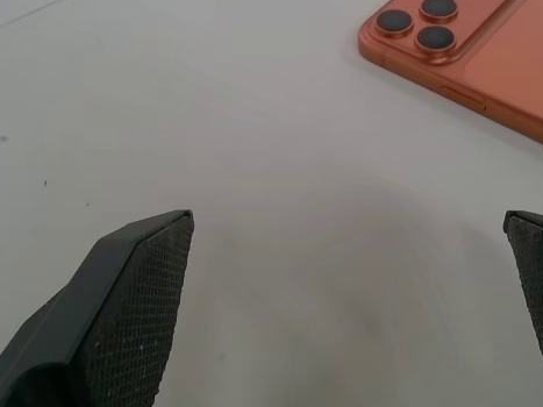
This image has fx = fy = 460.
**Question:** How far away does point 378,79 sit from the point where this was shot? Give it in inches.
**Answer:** That's 6.6 inches.

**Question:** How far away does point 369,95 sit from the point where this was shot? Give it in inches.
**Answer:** That's 6.5 inches.

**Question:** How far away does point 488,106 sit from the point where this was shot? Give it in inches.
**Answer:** That's 5.8 inches.

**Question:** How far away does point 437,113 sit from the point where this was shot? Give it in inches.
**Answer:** That's 6.1 inches.

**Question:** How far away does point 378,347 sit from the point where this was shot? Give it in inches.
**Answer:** That's 4.3 inches.

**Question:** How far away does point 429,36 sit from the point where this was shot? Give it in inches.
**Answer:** That's 6.4 inches.

